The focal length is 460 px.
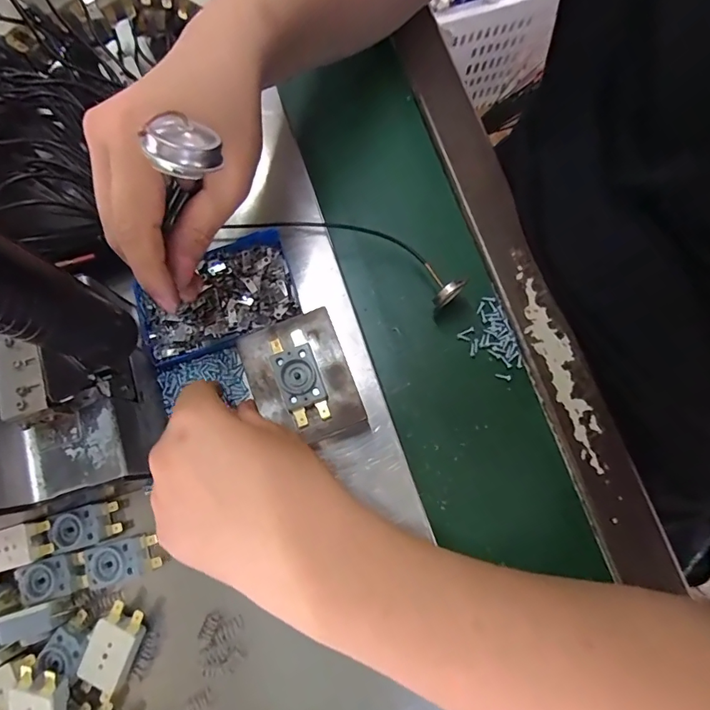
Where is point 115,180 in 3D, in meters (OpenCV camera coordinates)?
(-0.104, -0.075, 0.190)

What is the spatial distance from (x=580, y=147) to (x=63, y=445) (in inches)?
13.39

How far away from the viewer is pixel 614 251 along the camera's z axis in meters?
0.30

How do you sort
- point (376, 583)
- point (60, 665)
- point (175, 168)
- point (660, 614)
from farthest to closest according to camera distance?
point (60, 665), point (660, 614), point (376, 583), point (175, 168)

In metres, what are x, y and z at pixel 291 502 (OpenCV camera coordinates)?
(-0.029, 0.065, 0.196)

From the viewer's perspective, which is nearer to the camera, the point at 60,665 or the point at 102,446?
the point at 102,446

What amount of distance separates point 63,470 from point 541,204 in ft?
1.10

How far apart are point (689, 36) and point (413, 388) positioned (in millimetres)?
227

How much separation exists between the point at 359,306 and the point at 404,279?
0.130ft

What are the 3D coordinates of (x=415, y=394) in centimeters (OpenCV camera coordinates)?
(4.1, 3.0, 33.6)

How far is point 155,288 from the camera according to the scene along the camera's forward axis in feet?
0.69

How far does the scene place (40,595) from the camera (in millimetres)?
270

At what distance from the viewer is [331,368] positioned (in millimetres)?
293

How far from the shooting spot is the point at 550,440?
0.33 metres

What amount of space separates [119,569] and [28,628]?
0.07 meters

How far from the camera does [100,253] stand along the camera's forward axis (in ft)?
1.07

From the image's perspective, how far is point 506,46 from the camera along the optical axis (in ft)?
3.49

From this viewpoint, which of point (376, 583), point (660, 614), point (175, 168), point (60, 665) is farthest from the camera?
point (60, 665)

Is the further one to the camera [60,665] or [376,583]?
[60,665]

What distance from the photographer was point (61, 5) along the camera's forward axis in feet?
1.04

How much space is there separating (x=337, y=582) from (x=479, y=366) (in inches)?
8.13

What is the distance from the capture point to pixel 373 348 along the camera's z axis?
0.34 meters

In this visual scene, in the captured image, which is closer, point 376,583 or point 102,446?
point 376,583
